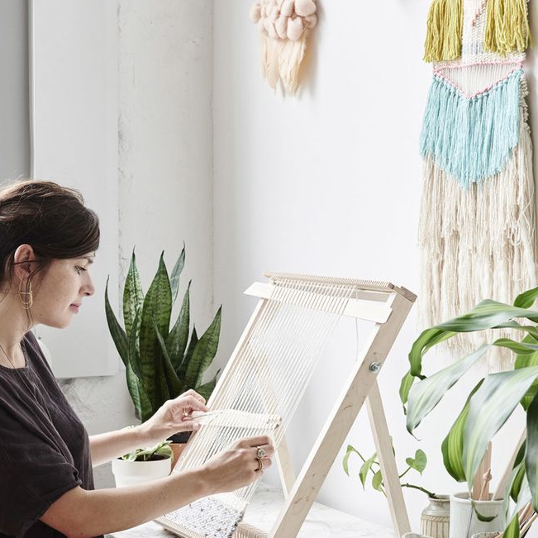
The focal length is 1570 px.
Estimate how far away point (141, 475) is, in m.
3.17
